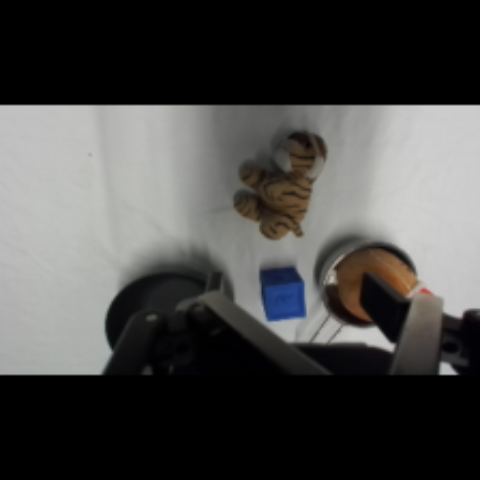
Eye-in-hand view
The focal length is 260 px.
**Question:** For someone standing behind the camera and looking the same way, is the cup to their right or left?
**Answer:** Right.

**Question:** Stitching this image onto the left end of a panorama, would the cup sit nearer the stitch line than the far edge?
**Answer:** Yes.

